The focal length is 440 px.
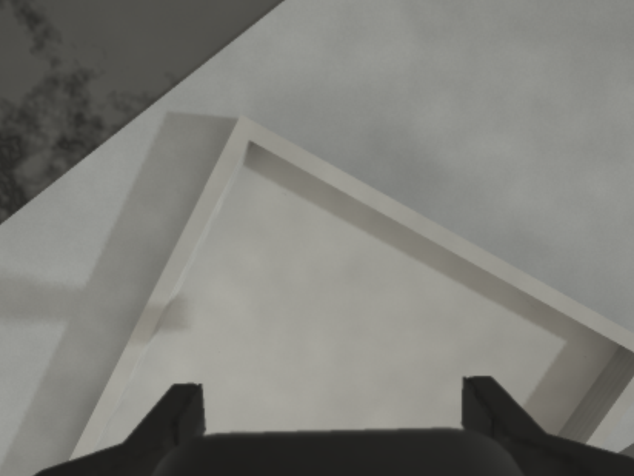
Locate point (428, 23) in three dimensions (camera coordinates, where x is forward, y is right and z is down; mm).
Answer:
(155, 40, -76)

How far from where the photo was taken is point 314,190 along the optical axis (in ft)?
0.531

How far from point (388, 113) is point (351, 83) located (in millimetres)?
17

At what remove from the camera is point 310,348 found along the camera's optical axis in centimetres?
17.3

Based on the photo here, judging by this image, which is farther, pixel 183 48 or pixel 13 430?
pixel 13 430

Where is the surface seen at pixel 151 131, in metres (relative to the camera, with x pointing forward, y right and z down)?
(0.161, -0.060, -0.039)

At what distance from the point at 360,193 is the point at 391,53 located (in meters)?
0.053

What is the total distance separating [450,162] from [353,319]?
0.230 feet

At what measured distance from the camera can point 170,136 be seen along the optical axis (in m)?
0.161

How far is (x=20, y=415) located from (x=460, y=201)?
0.643ft

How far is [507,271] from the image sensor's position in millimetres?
154

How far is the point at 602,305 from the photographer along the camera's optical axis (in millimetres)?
174

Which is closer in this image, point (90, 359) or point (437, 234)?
point (437, 234)

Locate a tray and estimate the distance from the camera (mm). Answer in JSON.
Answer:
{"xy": [353, 316], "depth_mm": 170}

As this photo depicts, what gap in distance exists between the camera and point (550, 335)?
0.172 m

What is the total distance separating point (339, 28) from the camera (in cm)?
15.5

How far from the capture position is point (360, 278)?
0.550 ft
